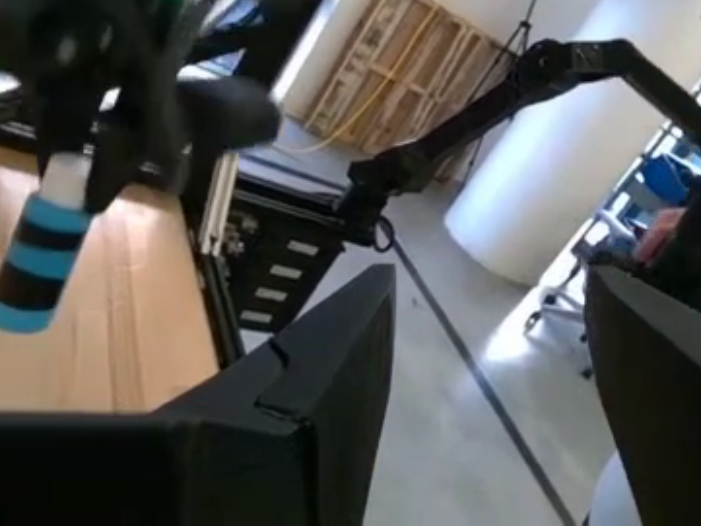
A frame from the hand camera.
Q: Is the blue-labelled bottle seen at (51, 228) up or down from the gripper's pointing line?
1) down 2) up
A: 1)
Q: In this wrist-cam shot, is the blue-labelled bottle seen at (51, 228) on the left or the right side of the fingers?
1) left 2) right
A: 1)
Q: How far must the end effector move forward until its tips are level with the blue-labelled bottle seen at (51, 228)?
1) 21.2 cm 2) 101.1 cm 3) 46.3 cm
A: 1)
